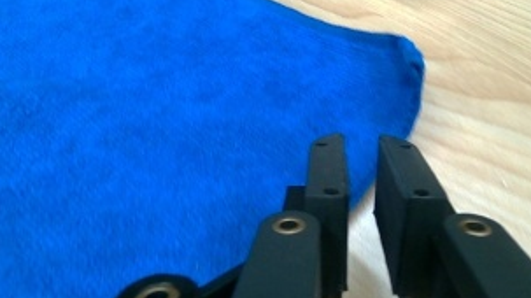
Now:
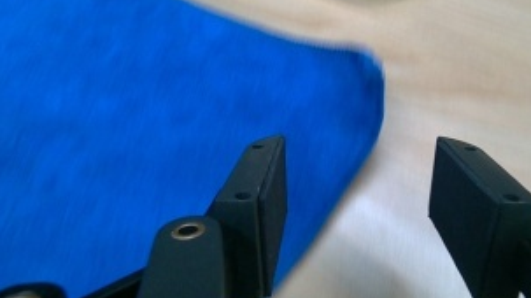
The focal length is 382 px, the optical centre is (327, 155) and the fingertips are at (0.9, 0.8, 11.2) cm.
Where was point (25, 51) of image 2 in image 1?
[55, 14]
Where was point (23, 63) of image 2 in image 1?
[52, 26]
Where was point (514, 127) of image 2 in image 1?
out of view
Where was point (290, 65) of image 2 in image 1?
[324, 53]
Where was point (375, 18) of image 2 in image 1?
[416, 15]
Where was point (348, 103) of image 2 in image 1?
[382, 98]
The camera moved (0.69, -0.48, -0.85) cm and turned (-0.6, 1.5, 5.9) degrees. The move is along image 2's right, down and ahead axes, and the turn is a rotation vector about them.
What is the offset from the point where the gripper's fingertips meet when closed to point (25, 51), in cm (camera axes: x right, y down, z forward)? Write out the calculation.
Match in image 1: (55, 14)
Lens distortion: small
Without the rotation = (55, 14) rotated by (0.6, -1.5, -5.9) degrees = (25, 37)
Disparity in y = 37 - 51 = -14 px
Pixels from centre = 37 - 155 = -118 px
Depth = (focal length × move down - pixels from centre × move ahead) / disparity = (382 × (-0.48) - (-118) × (-0.85)) / (-14) = (-183.36 - 100.3) / (-14) = -283.66 / (-14) = 20.3 cm
Right of the camera ≈ -16.3 cm
Down from the camera ≈ -5.6 cm
From the fingertips = (right, down, depth) - fingertips = (-16.3, -5.6, 20.3) - (0.9, 0.8, 11.2) = (-17.2, -6.4, 9.1) cm
Would closing now pinch that exact spot? no
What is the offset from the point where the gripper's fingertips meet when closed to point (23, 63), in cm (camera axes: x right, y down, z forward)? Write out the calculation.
Match in image 1: (52, 26)
Lens distortion: small
Without the rotation = (52, 26) rotated by (0.6, -1.5, -5.9) degrees = (23, 49)
Disparity in y = 49 - 63 = -14 px
Pixels from centre = 49 - 155 = -106 px
Depth = (focal length × move down - pixels from centre × move ahead) / disparity = (382 × (-0.48) - (-106) × (-0.85)) / (-14) = (-183.36 - 90.1) / (-14) = -273.46 / (-14) = 19.5 cm
Right of the camera ≈ -15.7 cm
Down from the camera ≈ -4.7 cm
From the fingertips = (right, down, depth) - fingertips = (-15.7, -4.7, 19.5) - (0.9, 0.8, 11.2) = (-16.6, -5.5, 8.3) cm
Would closing now pinch that exact spot? no
